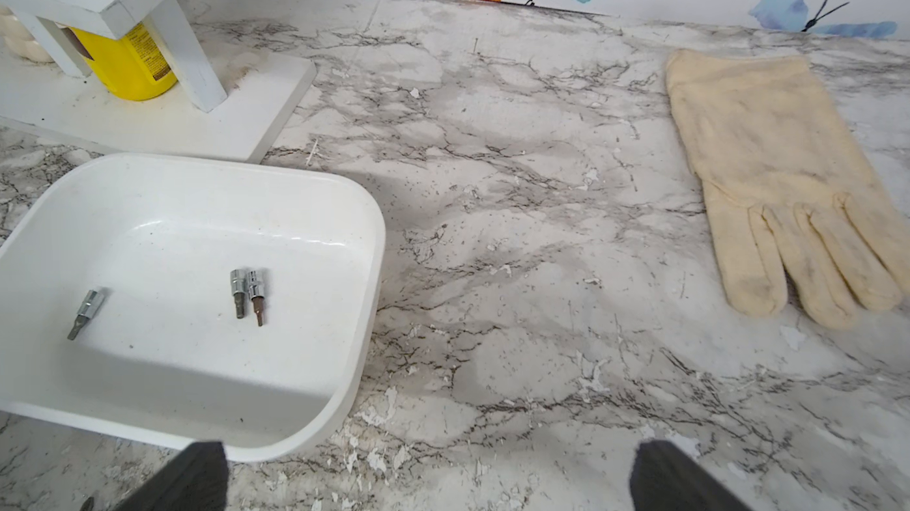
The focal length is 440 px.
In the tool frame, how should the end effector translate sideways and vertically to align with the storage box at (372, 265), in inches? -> 1.1 to the left / 1.9 down
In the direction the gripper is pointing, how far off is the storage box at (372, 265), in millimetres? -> 155
